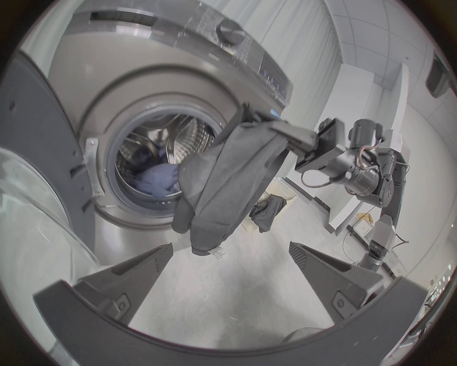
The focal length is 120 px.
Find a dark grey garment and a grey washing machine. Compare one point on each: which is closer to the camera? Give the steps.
Dark grey garment: at (264, 212), depth ≈ 69.5 cm
Grey washing machine: at (151, 78), depth ≈ 14.9 cm
Compare the depths: 14.9 < 69.5
Closer: grey washing machine
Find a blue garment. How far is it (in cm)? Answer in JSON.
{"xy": [157, 181], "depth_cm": 40.6}
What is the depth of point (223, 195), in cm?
15.8
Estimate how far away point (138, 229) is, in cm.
31.5
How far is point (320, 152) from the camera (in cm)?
14.5
